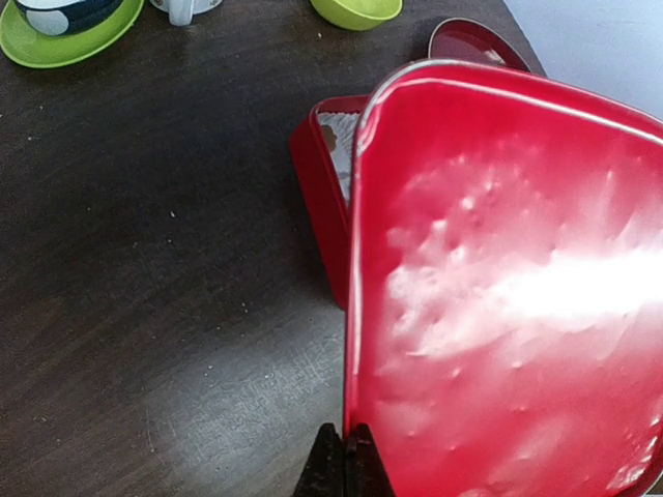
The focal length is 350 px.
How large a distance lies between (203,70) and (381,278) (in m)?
0.279

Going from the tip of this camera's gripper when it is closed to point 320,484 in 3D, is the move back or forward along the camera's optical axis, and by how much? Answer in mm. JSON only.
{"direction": "back", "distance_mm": 30}

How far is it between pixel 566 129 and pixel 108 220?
0.978 feet

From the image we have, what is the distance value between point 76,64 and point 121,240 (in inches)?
6.87

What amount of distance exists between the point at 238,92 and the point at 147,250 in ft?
0.535

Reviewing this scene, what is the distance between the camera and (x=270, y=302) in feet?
0.949

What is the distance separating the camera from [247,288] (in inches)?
11.07

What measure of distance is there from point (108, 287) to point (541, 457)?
11.66 inches

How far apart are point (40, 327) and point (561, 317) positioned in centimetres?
33.4

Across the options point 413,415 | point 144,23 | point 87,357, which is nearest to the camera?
point 413,415

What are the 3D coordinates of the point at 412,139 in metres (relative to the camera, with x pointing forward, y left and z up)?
(0.112, -0.025, 0.041)

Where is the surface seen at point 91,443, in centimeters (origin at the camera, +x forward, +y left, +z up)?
(20.6, 20.3, -15.0)

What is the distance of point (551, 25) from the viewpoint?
1.748 ft

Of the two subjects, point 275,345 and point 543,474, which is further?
point 275,345

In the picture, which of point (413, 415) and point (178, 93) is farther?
point (178, 93)

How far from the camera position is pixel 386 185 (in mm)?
113

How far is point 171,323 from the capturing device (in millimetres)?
250

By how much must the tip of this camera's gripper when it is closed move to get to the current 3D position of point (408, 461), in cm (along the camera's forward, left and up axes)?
(1.6, -2.3, -1.9)

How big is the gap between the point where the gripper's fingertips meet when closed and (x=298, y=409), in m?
0.218

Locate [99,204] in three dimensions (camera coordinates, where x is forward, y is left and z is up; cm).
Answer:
(22.9, 19.1, 4.3)

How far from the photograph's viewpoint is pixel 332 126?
310 mm

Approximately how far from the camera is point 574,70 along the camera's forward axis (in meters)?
0.545

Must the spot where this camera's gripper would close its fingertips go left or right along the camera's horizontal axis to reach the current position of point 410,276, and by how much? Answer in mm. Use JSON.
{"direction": "right", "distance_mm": 22}

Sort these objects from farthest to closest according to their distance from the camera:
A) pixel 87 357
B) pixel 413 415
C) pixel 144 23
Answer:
pixel 144 23 > pixel 87 357 > pixel 413 415

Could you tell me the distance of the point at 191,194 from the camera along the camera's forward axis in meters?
0.265

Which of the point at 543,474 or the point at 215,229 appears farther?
the point at 215,229

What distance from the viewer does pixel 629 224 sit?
115mm
